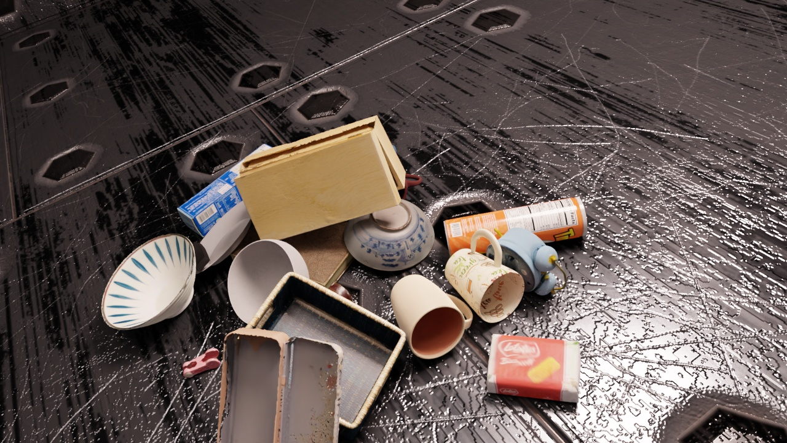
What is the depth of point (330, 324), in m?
0.706
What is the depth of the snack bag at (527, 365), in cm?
72.1
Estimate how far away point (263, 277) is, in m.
0.845
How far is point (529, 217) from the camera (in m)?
0.853
